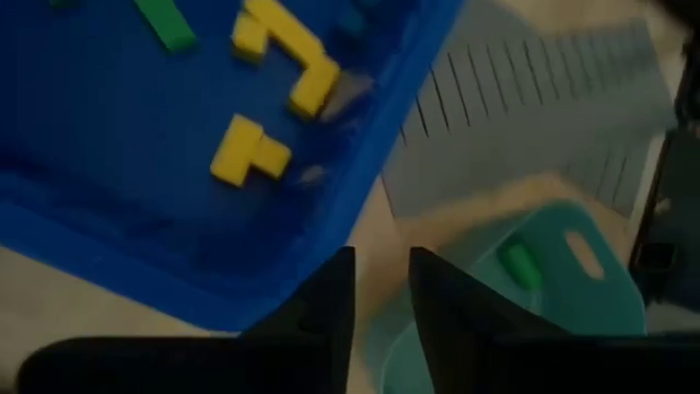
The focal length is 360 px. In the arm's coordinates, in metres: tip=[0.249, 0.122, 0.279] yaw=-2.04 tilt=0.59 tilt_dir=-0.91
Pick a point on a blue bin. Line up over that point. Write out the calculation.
Blue bin: pixel (234, 271)
Going straight down, the gripper lands at: (292, 262)
Offset right in the image ~ -0.048 m
Offset up in the image ~ -0.005 m
Image right, in the arm's axes = (cos(yaw), sin(yaw)) = (cos(-2.04), sin(-2.04)) = (-0.452, -0.892)
Image up, in the arm's axes = (-sin(yaw), cos(yaw)) = (0.892, -0.452)
Move = offset right * image right + offset up * image up = -0.048 * (-0.452, -0.892) + (-0.005) * (0.892, -0.452) = (0.017, 0.045) m
Goal = tip + move = (0.249, 0.122) + (0.017, 0.045) = (0.266, 0.167) m
Distance to move = sqrt(0.017**2 + 0.045**2) = 0.048 m
Already lined up (within 0.02 m)? 0.048 >= 0.02, so no
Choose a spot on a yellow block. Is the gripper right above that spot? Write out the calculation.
Yellow block: pixel (314, 83)
Going straight down, the gripper lands at: (292, 262)
Offset right in the image ~ 0.014 m
Offset up in the image ~ 0.183 m
Image right, in the arm's axes = (cos(yaw), sin(yaw)) = (cos(-2.04), sin(-2.04)) = (-0.452, -0.892)
Image up, in the arm's axes = (-sin(yaw), cos(yaw)) = (0.892, -0.452)
Move = offset right * image right + offset up * image up = 0.014 * (-0.452, -0.892) + 0.183 * (0.892, -0.452) = (0.157, -0.095) m
Goal = tip + move = (0.249, 0.122) + (0.157, -0.095) = (0.406, 0.027) m
Distance to move = sqrt(0.157**2 + (-0.095)**2) = 0.184 m
Lined up (within 0.02 m)? 0.184 >= 0.02, so no
